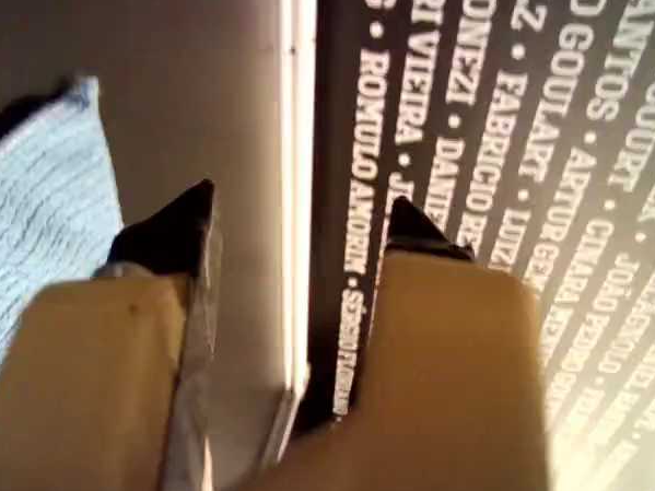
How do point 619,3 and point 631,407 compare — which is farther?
point 631,407

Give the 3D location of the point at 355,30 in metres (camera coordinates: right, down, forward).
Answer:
(0.026, -0.200, 0.539)

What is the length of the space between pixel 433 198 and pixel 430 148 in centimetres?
6.6

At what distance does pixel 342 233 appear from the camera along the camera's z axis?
0.723 metres

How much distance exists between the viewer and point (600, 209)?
2.023ft

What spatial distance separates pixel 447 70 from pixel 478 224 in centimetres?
19.1

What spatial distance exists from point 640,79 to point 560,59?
7.1cm

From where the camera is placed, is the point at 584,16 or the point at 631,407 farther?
the point at 631,407

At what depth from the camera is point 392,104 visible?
0.586 metres

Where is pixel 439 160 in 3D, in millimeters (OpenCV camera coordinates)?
(118, -91, 621)

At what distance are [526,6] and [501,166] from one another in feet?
0.539

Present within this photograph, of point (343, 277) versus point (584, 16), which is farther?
point (343, 277)

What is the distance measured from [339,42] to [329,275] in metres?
0.326

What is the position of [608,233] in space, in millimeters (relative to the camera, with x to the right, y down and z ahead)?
(302, -13, 633)

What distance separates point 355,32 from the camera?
0.540 metres

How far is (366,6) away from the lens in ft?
1.712

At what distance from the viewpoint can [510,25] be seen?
515 mm

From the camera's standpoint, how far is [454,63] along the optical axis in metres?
0.547

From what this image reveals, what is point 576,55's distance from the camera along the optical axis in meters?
0.521

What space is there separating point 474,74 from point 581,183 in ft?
0.536

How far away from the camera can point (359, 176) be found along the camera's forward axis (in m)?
0.658
